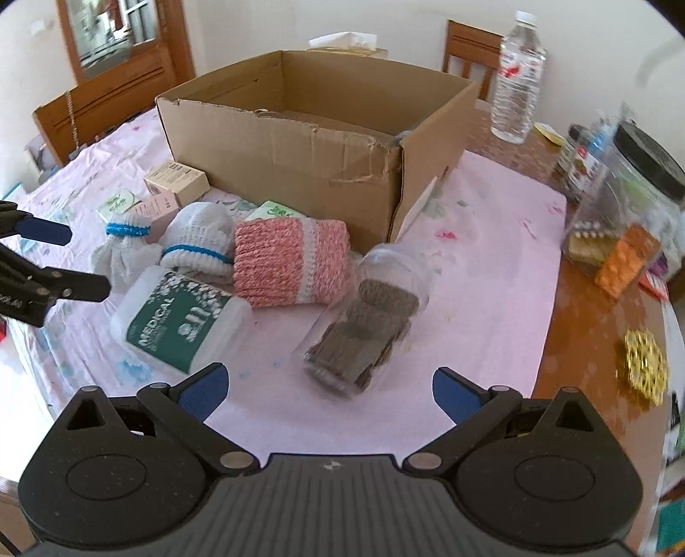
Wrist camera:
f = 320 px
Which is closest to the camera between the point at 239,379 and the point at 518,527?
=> the point at 518,527
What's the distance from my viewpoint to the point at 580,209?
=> 25.2 centimetres
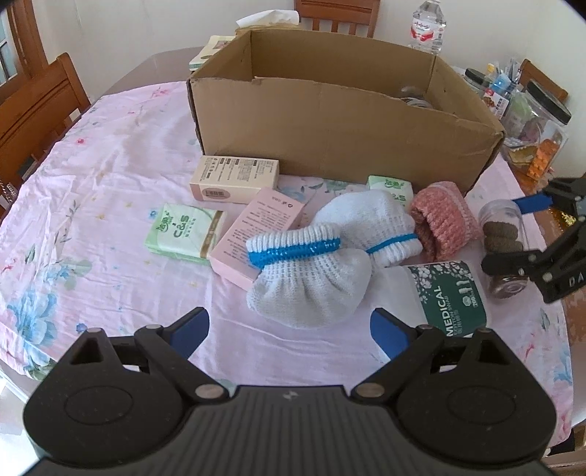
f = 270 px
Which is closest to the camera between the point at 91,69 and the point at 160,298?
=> the point at 160,298
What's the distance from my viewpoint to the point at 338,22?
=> 92.5 centimetres
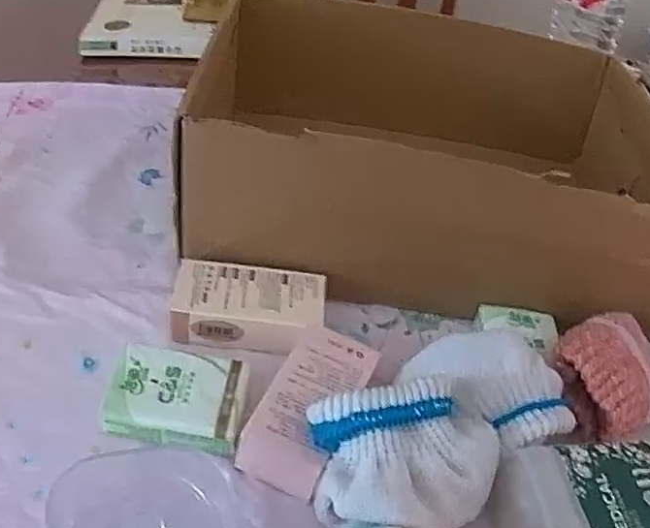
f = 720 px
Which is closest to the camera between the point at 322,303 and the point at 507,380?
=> the point at 507,380
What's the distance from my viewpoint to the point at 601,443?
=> 33.8 centimetres
